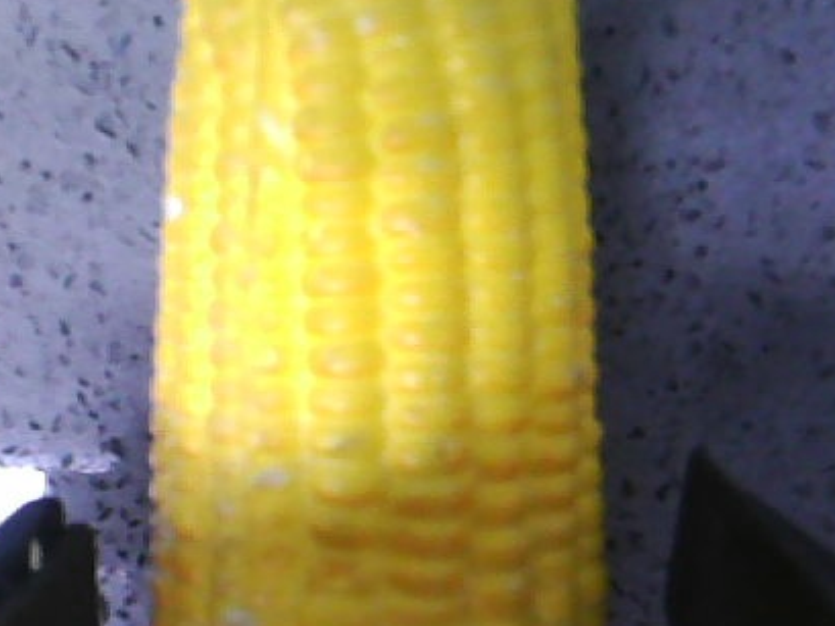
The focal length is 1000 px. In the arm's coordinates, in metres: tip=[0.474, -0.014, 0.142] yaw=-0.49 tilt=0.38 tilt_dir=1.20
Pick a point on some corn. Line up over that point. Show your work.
Corn: at (380, 576)
Where the gripper would land: (384, 563)
Offset right in the image ≈ 0.001 m
Offset up in the image ≈ 0.004 m
Image right, in the arm's axes = (cos(yaw), sin(yaw)) = (cos(-0.49), sin(-0.49)) = (0.882, -0.471)
Image up, in the arm's axes = (-sin(yaw), cos(yaw)) = (0.471, 0.882)
Move = offset right × image right + offset up × image up = 0.001 × (0.882, -0.471) + 0.004 × (0.471, 0.882) = (0.003, 0.003) m
Goal = tip + move = (0.474, -0.014) + (0.003, 0.003) = (0.477, -0.011) m
Length of the move = √(0.003² + 0.003²) = 0.004 m
Already lined up (within 0.02 m)? 0.004 < 0.02, so yes
